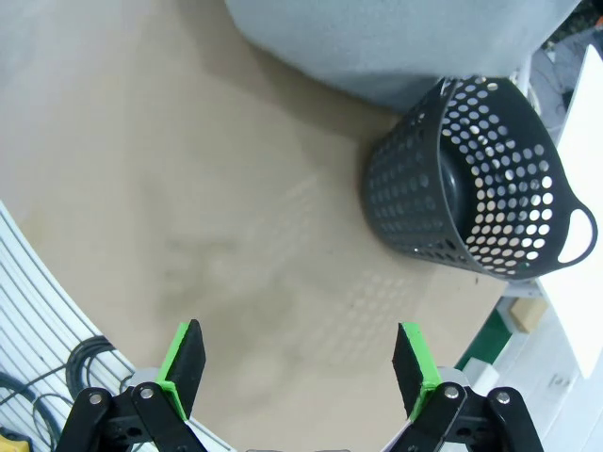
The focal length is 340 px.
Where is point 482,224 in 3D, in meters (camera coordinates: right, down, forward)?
(0.290, -0.017, 0.495)

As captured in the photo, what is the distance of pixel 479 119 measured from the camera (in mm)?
425

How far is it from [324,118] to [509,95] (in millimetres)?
263

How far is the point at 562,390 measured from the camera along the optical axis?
1208 millimetres

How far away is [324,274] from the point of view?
460 mm

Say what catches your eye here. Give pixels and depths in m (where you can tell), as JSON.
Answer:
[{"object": "training pants", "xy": [395, 39]}, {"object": "basket", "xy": [471, 188], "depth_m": 0.516}]

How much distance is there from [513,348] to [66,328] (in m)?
1.813

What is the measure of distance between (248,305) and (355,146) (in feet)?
0.890

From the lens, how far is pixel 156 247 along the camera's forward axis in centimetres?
39.8

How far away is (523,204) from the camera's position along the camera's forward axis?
42.3 cm

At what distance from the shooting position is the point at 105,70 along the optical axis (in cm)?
38.5

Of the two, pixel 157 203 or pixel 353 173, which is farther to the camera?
pixel 353 173

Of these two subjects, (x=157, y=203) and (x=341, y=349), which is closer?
(x=157, y=203)

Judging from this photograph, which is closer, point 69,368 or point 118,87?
point 118,87

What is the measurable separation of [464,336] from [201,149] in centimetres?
51.4

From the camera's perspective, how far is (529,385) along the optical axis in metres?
1.344

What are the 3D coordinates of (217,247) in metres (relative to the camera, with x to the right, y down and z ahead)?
(-0.106, 0.015, 0.420)

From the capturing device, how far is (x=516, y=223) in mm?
430
